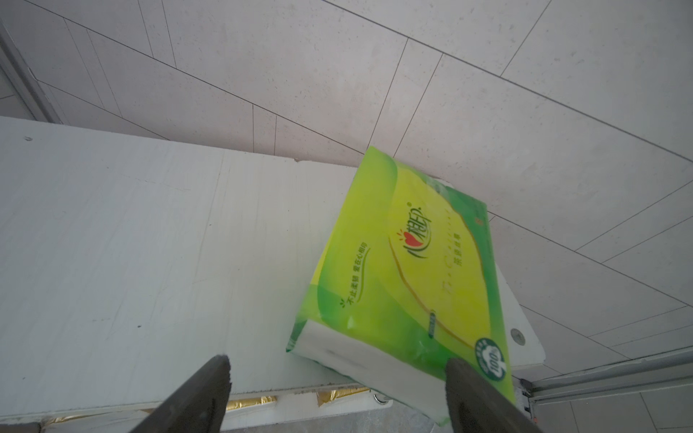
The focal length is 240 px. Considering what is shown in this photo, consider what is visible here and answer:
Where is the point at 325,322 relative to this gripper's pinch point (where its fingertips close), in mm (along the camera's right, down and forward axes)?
(-5, -15, 2)

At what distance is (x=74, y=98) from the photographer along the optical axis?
0.46 meters

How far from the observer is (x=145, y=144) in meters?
0.21

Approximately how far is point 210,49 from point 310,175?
225mm

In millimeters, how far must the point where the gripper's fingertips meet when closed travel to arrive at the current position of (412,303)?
41

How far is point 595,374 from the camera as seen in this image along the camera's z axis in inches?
17.57

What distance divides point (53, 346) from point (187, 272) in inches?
2.60

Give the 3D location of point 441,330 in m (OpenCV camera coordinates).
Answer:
(0.046, 0.041, 0.105)

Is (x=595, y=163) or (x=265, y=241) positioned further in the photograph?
(x=595, y=163)

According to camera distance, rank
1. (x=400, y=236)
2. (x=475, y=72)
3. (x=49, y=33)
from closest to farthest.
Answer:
1. (x=400, y=236)
2. (x=475, y=72)
3. (x=49, y=33)

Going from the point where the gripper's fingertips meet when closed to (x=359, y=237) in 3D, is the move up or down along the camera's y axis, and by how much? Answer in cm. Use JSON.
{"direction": "up", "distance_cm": 4.6}

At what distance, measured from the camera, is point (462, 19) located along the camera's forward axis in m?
0.22

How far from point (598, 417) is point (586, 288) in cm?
26.2

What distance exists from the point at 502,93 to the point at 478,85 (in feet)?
0.08

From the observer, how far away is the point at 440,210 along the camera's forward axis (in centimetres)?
15.6

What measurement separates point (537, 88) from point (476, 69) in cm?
5.9

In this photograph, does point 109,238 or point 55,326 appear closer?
point 55,326

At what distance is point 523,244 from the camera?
342 mm

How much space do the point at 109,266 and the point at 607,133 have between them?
0.43 metres

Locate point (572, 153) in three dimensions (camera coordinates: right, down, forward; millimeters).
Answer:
(251, -73, 256)

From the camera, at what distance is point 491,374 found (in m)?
0.10

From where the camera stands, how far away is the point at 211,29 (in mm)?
296

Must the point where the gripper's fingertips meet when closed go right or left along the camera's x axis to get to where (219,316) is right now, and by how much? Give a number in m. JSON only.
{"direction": "left", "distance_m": 0.073}

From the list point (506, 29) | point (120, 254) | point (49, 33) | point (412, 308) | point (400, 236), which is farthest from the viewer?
point (49, 33)

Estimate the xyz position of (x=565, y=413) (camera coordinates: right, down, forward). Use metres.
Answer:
(0.454, 0.340, 0.477)

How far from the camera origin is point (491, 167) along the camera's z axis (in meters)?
0.29

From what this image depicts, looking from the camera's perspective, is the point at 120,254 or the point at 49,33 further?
the point at 49,33
